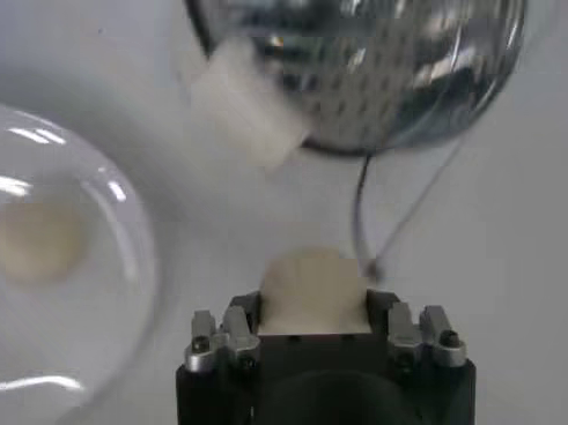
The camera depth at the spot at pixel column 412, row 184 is 56.5 cm.
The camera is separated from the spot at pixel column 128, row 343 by 42.3 cm.
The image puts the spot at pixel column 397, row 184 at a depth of 55.5 cm.
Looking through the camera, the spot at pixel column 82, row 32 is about 39.6 cm away.
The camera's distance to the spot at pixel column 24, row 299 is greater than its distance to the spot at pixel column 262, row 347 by 22.3 cm.
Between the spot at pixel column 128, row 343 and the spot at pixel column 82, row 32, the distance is 32.8 cm.
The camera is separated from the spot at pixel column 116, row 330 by 41.8 cm.
